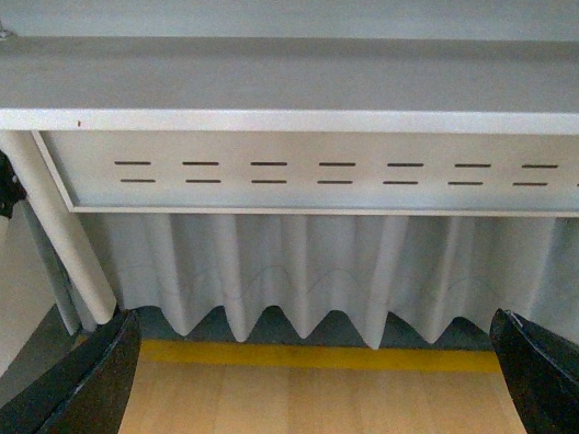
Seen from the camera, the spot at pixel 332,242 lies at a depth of 758 millimetres.
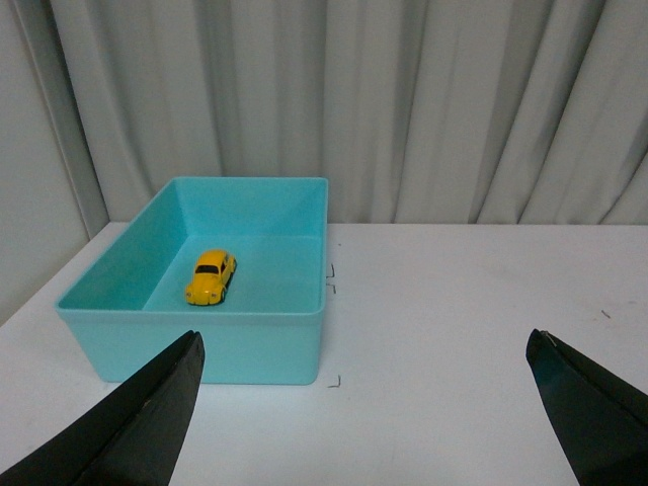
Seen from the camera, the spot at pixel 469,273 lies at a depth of 583 millimetres.
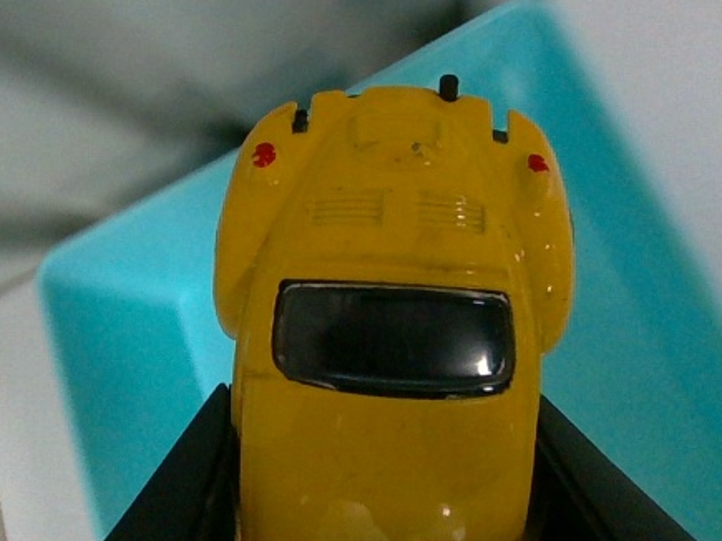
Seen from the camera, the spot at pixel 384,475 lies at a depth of 74 millimetres.
